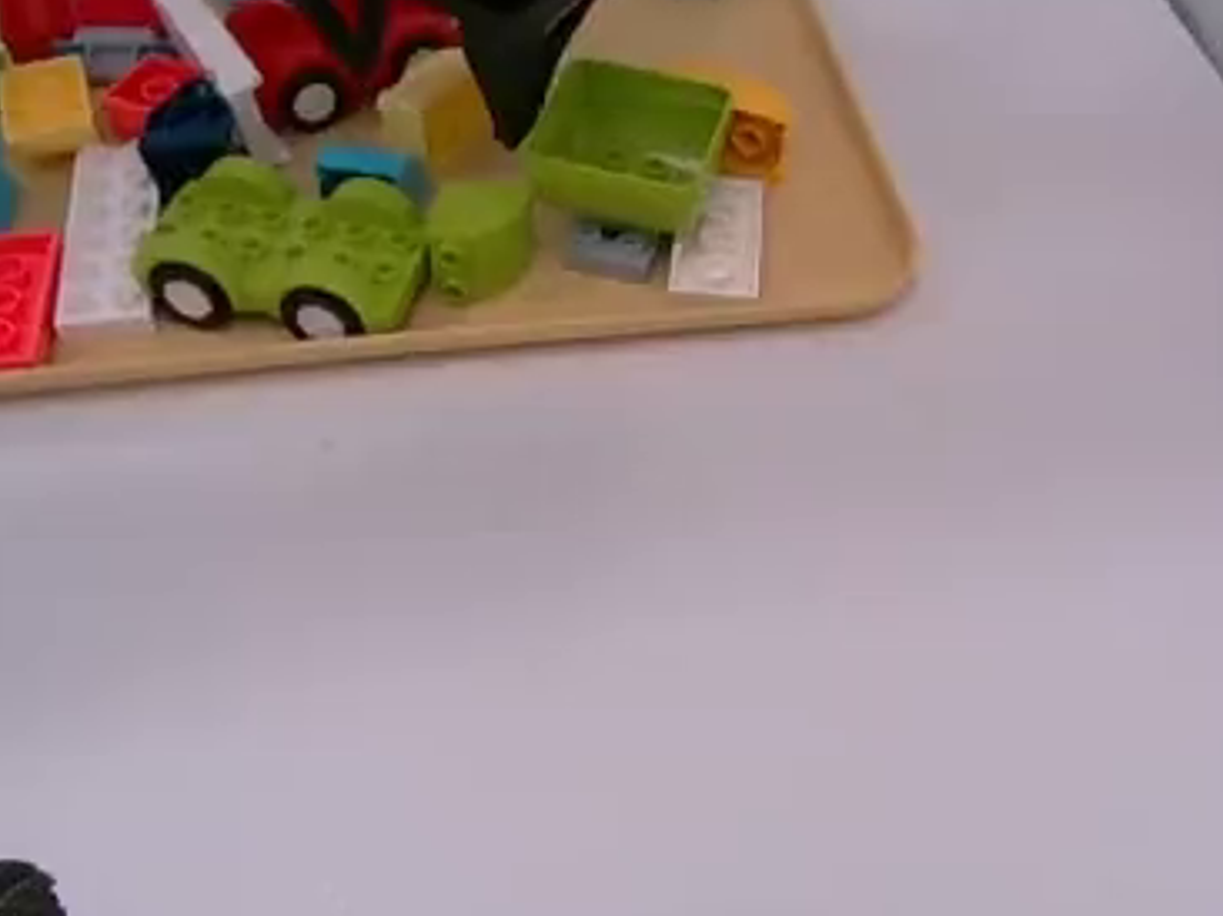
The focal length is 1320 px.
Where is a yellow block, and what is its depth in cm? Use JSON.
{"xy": [51, 118], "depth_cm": 49.4}
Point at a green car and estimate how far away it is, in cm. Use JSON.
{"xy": [242, 249], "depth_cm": 44.5}
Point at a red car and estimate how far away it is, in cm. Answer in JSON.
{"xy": [309, 91], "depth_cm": 51.6}
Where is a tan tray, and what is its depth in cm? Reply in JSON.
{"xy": [837, 218], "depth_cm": 51.1}
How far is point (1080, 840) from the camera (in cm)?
35.3
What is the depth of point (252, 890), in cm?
33.3
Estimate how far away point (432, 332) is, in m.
0.447
